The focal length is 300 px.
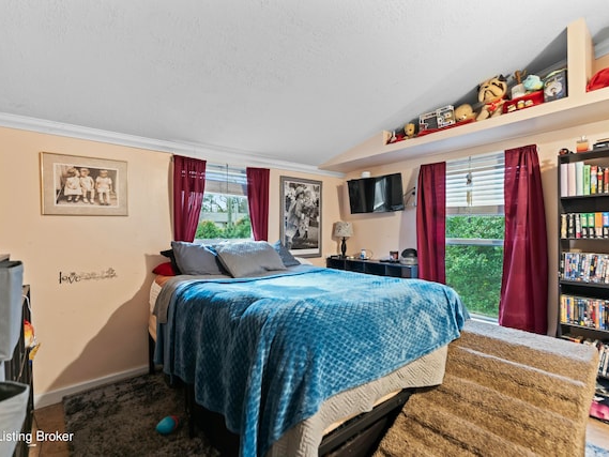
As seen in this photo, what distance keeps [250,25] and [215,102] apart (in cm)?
74

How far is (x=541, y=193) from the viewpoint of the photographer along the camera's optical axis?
272 centimetres

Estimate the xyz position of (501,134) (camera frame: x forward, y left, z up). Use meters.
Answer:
(2.84, -1.80, 0.86)

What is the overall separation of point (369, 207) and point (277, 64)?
2243mm

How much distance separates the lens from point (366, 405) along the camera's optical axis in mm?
1542

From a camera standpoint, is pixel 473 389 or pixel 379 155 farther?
pixel 379 155

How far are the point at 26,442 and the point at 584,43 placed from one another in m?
4.26

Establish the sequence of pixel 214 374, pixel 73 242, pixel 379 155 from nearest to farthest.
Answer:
pixel 214 374, pixel 73 242, pixel 379 155

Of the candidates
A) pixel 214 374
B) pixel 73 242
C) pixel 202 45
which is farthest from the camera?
pixel 73 242

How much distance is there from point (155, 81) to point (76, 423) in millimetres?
2408

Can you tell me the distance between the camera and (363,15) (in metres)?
1.94

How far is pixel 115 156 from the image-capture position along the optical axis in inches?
102

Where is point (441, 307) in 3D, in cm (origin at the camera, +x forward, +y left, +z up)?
(206, -91, -53)

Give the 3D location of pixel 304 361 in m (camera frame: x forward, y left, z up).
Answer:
(1.27, 0.00, -0.56)

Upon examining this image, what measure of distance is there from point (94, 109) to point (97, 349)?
1.95m

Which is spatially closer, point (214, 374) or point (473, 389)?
point (214, 374)

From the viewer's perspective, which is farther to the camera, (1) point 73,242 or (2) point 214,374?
(1) point 73,242

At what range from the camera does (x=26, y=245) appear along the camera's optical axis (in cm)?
222

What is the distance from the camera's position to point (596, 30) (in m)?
2.34

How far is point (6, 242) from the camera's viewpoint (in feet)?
7.02

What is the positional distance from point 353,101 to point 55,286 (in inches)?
116

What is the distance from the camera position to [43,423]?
205cm

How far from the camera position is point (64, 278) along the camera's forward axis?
2375 mm
